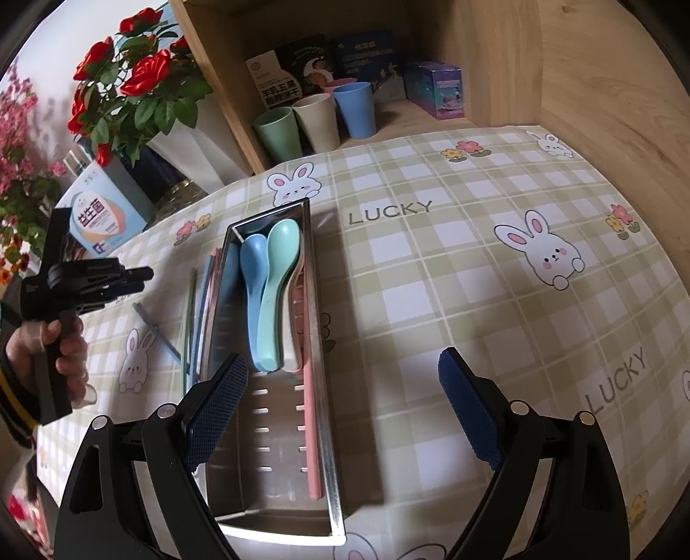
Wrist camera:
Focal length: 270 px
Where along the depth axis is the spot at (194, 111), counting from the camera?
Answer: 253 mm from the camera.
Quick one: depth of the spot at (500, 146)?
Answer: Depth: 318 mm.
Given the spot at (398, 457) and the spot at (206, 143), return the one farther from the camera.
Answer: Farther: the spot at (206, 143)
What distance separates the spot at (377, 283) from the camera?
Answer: I'd estimate 225 mm.
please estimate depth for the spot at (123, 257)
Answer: The camera is 415 mm from the spot at (123, 257).
